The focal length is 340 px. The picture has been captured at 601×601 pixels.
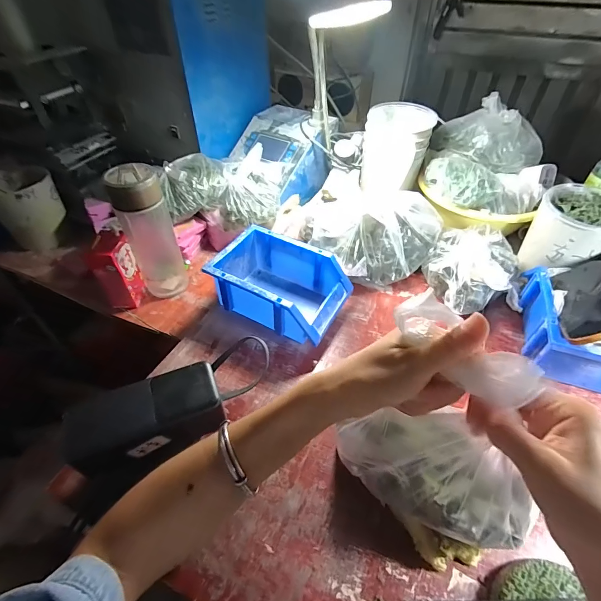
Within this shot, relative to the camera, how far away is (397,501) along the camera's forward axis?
27.6 centimetres

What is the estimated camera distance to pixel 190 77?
56.5 cm

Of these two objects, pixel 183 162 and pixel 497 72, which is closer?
pixel 183 162

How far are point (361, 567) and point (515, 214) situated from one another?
549mm

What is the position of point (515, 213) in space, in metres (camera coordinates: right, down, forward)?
(0.362, -0.147, 0.576)

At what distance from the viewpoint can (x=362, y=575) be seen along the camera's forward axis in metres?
0.30

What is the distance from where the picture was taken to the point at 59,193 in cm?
64.7

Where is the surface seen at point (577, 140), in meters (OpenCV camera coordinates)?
(0.893, -0.517, 1.104)

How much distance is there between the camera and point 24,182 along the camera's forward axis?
0.67m

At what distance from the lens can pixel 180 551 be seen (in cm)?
23.9

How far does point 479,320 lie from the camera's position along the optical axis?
205 mm

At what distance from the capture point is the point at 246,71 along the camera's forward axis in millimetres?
676

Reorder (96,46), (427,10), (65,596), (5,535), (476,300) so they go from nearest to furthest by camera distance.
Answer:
(65,596) < (476,300) < (96,46) < (5,535) < (427,10)

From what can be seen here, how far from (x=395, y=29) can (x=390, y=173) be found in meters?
0.73

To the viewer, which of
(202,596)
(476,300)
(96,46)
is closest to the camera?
(202,596)

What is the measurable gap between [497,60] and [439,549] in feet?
4.27

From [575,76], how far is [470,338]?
4.179ft

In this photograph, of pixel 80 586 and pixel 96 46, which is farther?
pixel 96 46

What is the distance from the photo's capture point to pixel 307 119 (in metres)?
0.71

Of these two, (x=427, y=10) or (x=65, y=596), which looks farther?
(x=427, y=10)

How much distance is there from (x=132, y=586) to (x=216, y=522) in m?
0.07

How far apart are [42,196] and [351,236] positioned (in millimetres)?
548

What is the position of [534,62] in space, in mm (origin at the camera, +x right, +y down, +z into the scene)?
(697, -710, 1020)
